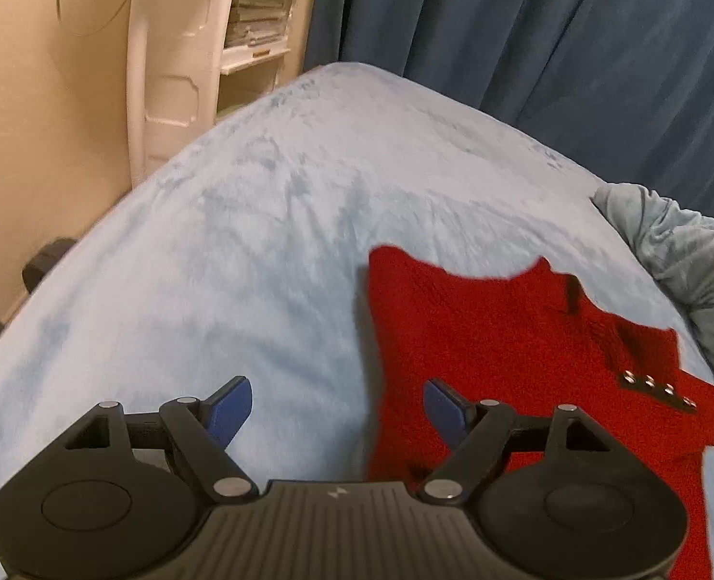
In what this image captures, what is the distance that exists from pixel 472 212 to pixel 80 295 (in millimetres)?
462

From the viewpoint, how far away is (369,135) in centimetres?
55.5

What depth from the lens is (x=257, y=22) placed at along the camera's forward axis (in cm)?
73.3

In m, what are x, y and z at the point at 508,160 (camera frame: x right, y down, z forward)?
(0.351, -0.299, 0.735)

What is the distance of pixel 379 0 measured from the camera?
0.81 metres

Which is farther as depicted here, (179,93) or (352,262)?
(179,93)

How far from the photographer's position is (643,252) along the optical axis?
2.085 ft

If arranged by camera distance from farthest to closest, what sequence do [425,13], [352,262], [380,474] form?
[425,13] > [352,262] > [380,474]

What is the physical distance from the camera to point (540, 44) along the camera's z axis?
2.691 ft

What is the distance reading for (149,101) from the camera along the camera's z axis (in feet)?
2.18

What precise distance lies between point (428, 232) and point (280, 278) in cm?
19.3

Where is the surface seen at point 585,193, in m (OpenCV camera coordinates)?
(0.628, -0.265, 0.810)

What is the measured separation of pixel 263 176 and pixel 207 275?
6.24 inches

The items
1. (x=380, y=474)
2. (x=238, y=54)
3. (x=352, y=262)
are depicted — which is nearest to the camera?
(x=380, y=474)

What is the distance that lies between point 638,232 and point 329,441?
872 millimetres

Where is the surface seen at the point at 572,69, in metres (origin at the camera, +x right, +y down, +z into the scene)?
(0.706, -0.712, 0.836)

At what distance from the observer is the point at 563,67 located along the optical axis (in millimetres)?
848

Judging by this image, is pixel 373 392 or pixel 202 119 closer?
pixel 373 392

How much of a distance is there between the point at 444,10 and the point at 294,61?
0.51 meters

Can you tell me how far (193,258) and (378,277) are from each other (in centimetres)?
14.7

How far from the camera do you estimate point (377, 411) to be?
22.1cm

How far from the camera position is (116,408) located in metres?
0.08

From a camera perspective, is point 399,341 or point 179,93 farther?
point 179,93
